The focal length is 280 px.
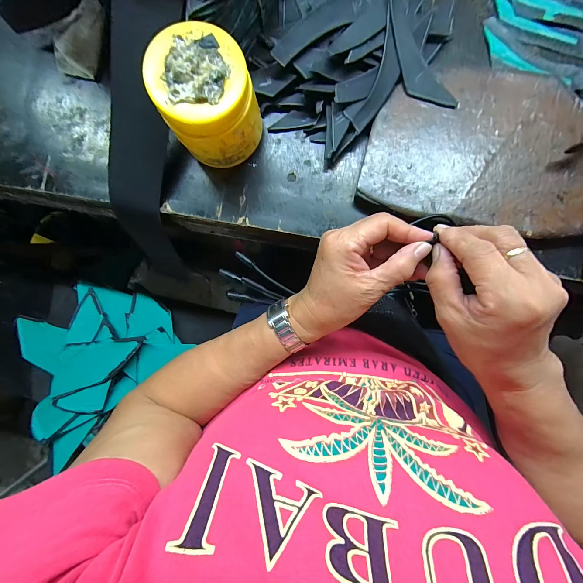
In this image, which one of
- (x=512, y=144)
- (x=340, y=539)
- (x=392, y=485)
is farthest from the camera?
(x=512, y=144)

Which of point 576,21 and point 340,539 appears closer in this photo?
point 340,539

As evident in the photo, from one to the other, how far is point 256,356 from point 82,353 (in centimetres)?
43.3

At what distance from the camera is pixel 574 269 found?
1.003ft

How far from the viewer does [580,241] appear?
0.30 m

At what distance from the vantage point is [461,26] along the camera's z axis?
0.33 m

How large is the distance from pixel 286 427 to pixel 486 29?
477mm

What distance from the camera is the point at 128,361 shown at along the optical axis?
19.62 inches

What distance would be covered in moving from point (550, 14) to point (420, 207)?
0.875 ft

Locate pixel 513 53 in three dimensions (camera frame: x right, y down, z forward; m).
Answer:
(0.254, -0.273, 0.318)

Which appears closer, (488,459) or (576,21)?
(488,459)

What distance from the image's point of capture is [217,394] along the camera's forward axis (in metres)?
0.28

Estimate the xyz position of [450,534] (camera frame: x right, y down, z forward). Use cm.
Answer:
(8.4, 12.8, 14.6)

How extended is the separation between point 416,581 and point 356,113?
0.38 m

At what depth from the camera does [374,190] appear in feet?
1.01

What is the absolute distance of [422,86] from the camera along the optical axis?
30.5cm

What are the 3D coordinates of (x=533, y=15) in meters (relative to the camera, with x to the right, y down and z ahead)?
(0.275, -0.315, 0.316)

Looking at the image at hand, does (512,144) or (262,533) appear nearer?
(262,533)

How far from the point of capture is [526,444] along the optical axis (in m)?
0.22

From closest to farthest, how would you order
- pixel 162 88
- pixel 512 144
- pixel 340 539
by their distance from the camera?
pixel 340 539
pixel 162 88
pixel 512 144

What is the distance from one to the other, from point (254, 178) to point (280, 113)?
8.7 centimetres

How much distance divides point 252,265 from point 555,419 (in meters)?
0.33

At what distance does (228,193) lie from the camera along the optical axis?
1.118 feet
